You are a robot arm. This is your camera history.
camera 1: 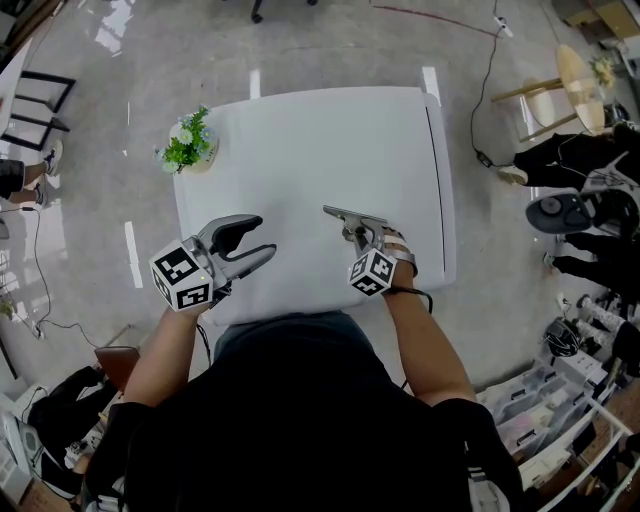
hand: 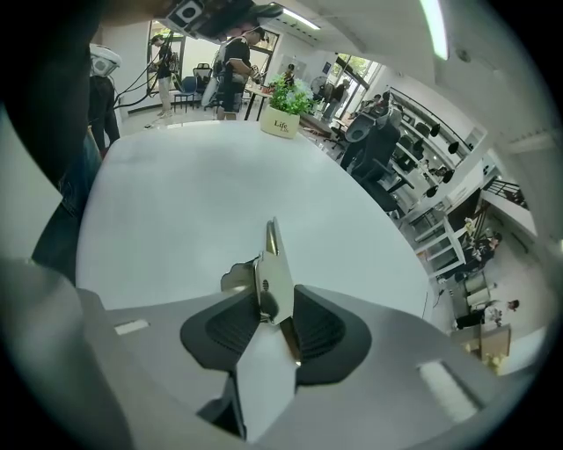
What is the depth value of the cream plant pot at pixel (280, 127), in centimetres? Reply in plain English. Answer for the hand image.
The camera is separated from the cream plant pot at pixel (280, 127) by 36.3 cm.
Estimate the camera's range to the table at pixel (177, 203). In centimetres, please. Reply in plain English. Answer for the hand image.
The z-distance from the camera to the table at pixel (177, 203) is 16.5 cm.
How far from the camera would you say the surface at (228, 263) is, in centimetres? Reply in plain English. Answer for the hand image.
The depth at the surface at (228, 263) is 14.4 cm.
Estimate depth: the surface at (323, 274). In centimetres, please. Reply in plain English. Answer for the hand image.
The distance between the lens and the surface at (323, 274) is 17.2 cm.
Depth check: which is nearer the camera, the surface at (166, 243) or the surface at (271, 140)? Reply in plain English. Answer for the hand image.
Of the two, the surface at (166, 243) and the surface at (271, 140), the one nearest the camera is the surface at (166, 243).
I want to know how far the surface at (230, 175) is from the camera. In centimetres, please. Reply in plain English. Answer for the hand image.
The camera is separated from the surface at (230, 175) by 22.7 cm.
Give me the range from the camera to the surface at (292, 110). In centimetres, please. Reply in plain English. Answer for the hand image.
The distance from the camera to the surface at (292, 110) is 31.9 cm.
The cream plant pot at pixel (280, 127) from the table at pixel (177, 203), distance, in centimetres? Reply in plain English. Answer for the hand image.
A straight line from the cream plant pot at pixel (280, 127) to the table at pixel (177, 203) would be 36.3 cm long.
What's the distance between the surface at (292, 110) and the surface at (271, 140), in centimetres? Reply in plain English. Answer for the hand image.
distance from the surface at (292, 110) to the surface at (271, 140) is roughly 10.9 cm
